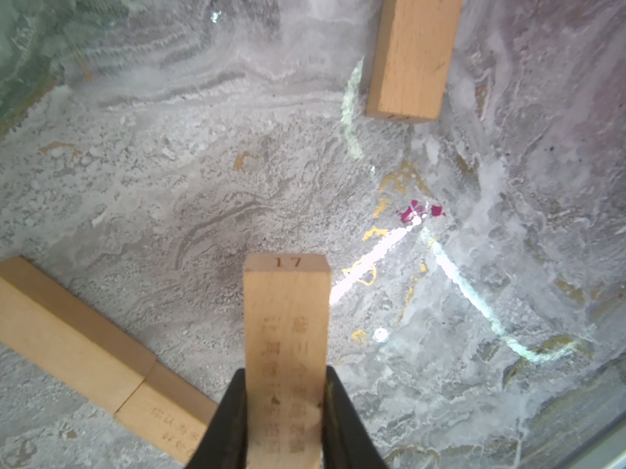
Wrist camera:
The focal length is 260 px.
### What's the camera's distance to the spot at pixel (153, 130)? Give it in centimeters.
Roughly 10.1 centimeters.

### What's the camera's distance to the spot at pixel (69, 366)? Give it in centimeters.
Roughly 10.3 centimeters.

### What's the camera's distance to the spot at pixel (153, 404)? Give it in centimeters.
Roughly 11.4 centimeters.

